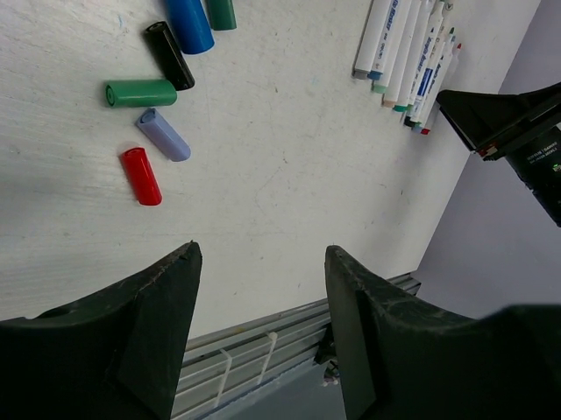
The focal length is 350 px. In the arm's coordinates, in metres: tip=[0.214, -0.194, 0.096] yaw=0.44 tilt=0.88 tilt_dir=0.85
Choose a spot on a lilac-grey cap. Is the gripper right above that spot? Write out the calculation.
Lilac-grey cap: at (164, 133)
Where the gripper would land: (164, 193)
Error right in the picture ≈ 0.005 m
Error up in the picture ≈ 0.035 m
Picture right, in the arm's axes = (cos(yaw), sin(yaw)) = (cos(0.44), sin(0.44)) = (0.905, 0.426)
Picture up, in the arm's axes = (-sin(yaw), cos(yaw)) = (-0.426, 0.905)
Move = error right × picture right + error up × picture up = 0.005 × (0.905, 0.426) + 0.035 × (-0.426, 0.905) = (-0.010, 0.034) m
New position = tip + move = (0.214, -0.194) + (-0.010, 0.034) = (0.204, -0.160) m
Length of the move = √((-0.010)² + 0.034²) = 0.035 m
Lined up (within 0.02 m)? 0.035 ≥ 0.02, so no
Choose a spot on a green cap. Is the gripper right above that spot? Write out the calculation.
Green cap: at (141, 93)
Where the gripper would land: (164, 193)
Error right in the picture ≈ -0.002 m
Error up in the picture ≈ 0.056 m
Picture right, in the arm's axes = (cos(yaw), sin(yaw)) = (cos(0.44), sin(0.44)) = (0.905, 0.426)
Picture up, in the arm's axes = (-sin(yaw), cos(yaw)) = (-0.426, 0.905)
Move = error right × picture right + error up × picture up = -0.002 × (0.905, 0.426) + 0.056 × (-0.426, 0.905) = (-0.026, 0.050) m
New position = tip + move = (0.214, -0.194) + (-0.026, 0.050) = (0.188, -0.144) m
Length of the move = √((-0.026)² + 0.050²) = 0.056 m
Lined up (within 0.02 m)? 0.056 ≥ 0.02, so no
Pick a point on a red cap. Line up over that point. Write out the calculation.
Red cap: at (141, 175)
Where the gripper would land: (164, 193)
Error right in the picture ≈ -0.010 m
Error up in the picture ≈ 0.016 m
Picture right, in the arm's axes = (cos(yaw), sin(yaw)) = (cos(0.44), sin(0.44)) = (0.905, 0.426)
Picture up, in the arm's axes = (-sin(yaw), cos(yaw)) = (-0.426, 0.905)
Move = error right × picture right + error up × picture up = -0.010 × (0.905, 0.426) + 0.016 × (-0.426, 0.905) = (-0.016, 0.010) m
New position = tip + move = (0.214, -0.194) + (-0.016, 0.010) = (0.198, -0.184) m
Length of the move = √((-0.016)² + 0.010²) = 0.019 m
Lined up before moving (within 0.02 m)? 0.019 < 0.02, so yes
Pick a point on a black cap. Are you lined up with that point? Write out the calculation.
Black cap: at (168, 54)
Where the gripper would land: (164, 193)
Error right in the picture ≈ 0.014 m
Error up in the picture ≈ 0.071 m
Picture right, in the arm's axes = (cos(yaw), sin(yaw)) = (cos(0.44), sin(0.44)) = (0.905, 0.426)
Picture up, in the arm's axes = (-sin(yaw), cos(yaw)) = (-0.426, 0.905)
Move = error right × picture right + error up × picture up = 0.014 × (0.905, 0.426) + 0.071 × (-0.426, 0.905) = (-0.018, 0.070) m
New position = tip + move = (0.214, -0.194) + (-0.018, 0.070) = (0.196, -0.124) m
Length of the move = √((-0.018)² + 0.070²) = 0.072 m
Lined up (within 0.02 m)? 0.072 ≥ 0.02, so no
